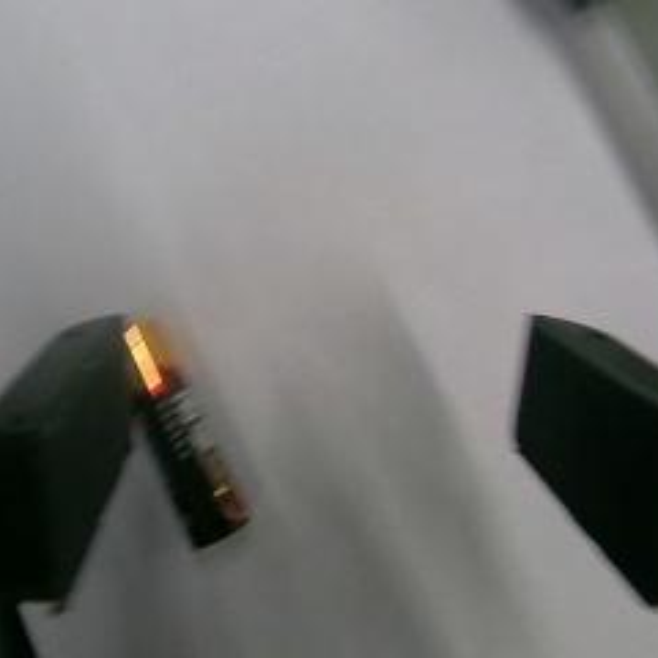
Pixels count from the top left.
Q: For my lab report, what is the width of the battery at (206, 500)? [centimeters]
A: Roughly 1.2 cm
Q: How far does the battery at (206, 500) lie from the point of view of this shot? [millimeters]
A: Roughly 127 mm
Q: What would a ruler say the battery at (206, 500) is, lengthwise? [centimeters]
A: Roughly 4.9 cm
